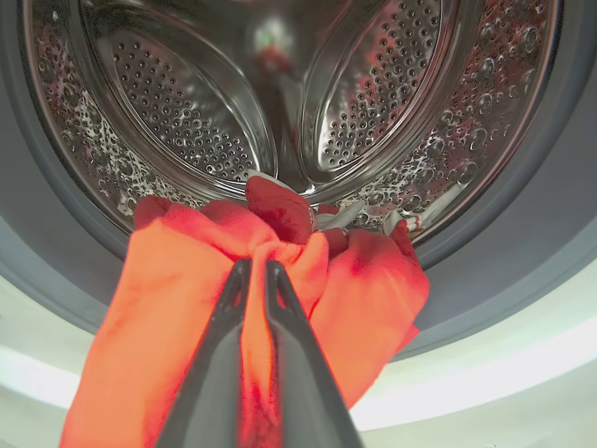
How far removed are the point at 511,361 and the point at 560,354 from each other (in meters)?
0.028

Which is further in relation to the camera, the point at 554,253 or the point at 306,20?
the point at 306,20

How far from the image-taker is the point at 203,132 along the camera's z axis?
43.6 cm

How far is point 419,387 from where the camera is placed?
0.240 m

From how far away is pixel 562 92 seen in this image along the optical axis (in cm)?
14.9

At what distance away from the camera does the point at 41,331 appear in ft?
0.491

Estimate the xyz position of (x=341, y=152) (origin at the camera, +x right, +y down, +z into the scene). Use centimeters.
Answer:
(6.1, -10.4, 45.8)

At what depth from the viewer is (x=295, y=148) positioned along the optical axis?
46.0cm

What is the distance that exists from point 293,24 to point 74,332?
344mm

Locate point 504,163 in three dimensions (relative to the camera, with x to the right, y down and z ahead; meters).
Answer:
(0.117, -0.034, 0.186)

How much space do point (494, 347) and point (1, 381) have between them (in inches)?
12.16

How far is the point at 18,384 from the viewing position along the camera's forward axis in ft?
0.554

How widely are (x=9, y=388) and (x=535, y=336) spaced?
1.071 feet

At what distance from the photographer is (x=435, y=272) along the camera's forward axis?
0.210 m

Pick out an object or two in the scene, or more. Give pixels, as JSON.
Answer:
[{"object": "perforated steel drum", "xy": [176, 112]}]

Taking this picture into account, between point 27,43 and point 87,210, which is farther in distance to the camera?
point 87,210

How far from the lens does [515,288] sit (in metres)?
0.171

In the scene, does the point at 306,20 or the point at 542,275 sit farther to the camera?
the point at 306,20
